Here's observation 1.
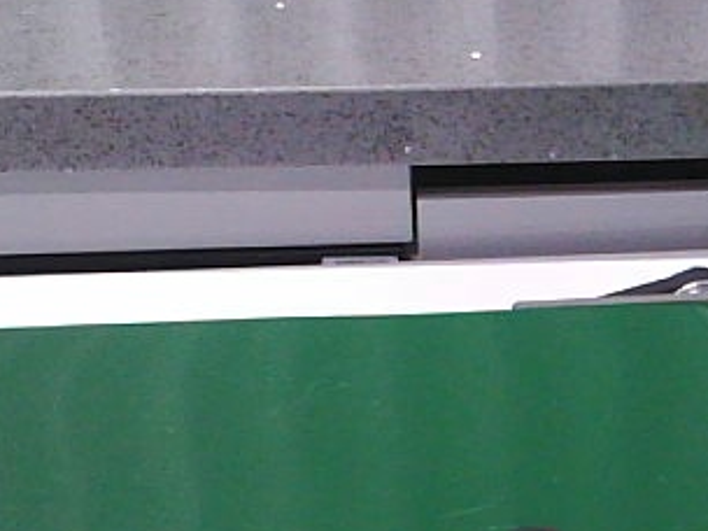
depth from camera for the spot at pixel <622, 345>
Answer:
Approximately 35.8 centimetres.
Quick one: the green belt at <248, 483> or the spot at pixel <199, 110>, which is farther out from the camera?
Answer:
The spot at pixel <199, 110>.
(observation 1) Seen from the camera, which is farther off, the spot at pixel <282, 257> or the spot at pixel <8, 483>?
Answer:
The spot at pixel <282, 257> is further away.
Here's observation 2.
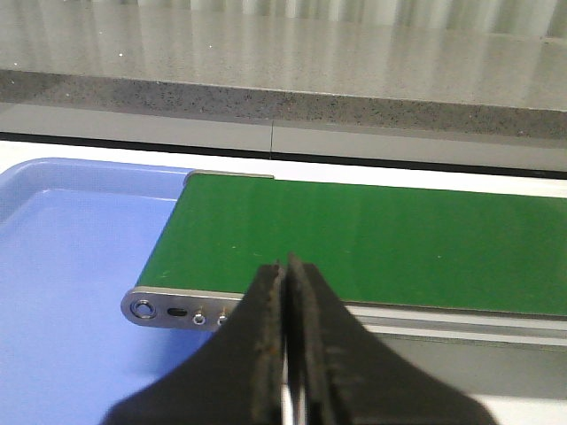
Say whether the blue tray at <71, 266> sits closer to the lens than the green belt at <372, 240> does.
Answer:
No.
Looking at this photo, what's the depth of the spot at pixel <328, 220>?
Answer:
33.5 centimetres, roughly.
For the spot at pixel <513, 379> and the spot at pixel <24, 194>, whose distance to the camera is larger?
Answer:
the spot at pixel <24, 194>
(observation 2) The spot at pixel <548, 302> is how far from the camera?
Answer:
Around 26.9 centimetres.
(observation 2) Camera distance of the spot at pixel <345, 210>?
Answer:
Approximately 34.8 centimetres.
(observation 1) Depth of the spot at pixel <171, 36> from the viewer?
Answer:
It's 62.2 centimetres away.
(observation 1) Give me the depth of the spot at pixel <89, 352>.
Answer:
The depth is 38.0 centimetres.
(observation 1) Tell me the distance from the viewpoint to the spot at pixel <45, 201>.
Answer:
Roughly 58.0 centimetres from the viewpoint.
